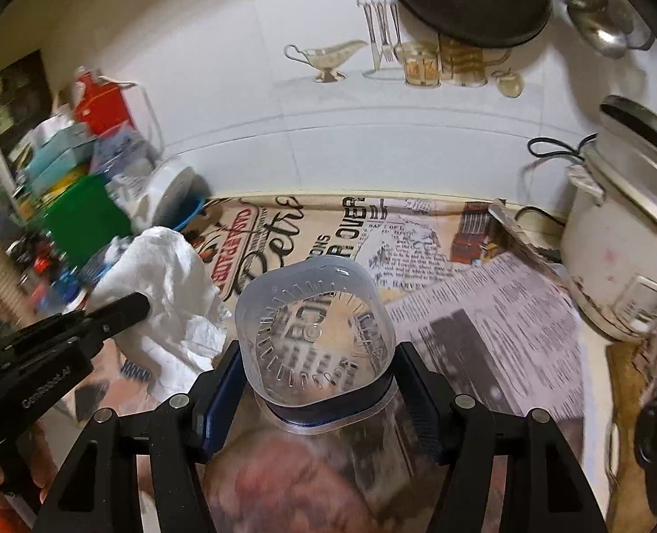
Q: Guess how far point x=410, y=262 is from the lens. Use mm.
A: 391
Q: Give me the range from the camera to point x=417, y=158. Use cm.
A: 41.0
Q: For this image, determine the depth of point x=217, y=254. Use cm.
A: 48.7
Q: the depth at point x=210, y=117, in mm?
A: 450
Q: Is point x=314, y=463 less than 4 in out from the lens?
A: No.
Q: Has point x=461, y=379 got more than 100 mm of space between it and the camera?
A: Yes.
